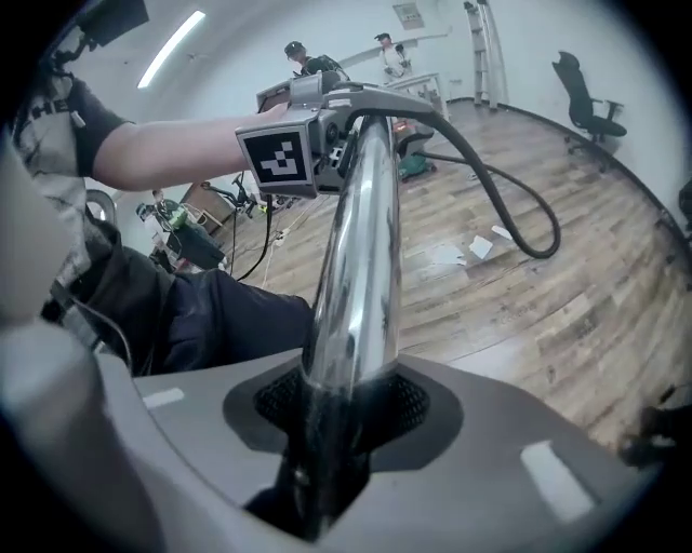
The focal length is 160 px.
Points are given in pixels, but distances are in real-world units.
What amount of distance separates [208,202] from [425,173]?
4553 mm

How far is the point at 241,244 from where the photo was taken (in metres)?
2.33

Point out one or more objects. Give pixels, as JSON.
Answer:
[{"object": "hose", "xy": [508, 204]}]

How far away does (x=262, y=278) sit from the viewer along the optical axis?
152.7 cm

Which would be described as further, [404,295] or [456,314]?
[404,295]

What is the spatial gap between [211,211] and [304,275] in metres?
4.02

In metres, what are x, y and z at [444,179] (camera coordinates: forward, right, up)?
(1.092, 0.784, 0.746)

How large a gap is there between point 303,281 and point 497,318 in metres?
1.20

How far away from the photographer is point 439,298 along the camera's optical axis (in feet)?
2.40

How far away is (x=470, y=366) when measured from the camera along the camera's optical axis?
53.0 centimetres

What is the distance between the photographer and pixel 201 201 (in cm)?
307.7

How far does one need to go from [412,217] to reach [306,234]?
959 mm

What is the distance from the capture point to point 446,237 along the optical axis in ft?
2.85

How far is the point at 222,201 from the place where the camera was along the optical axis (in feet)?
10.70

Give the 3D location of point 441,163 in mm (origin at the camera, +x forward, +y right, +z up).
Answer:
(1201, 859, 991)

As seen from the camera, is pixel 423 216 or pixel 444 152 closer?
pixel 423 216

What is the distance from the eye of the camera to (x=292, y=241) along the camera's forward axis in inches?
63.04

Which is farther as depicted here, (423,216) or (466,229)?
(423,216)
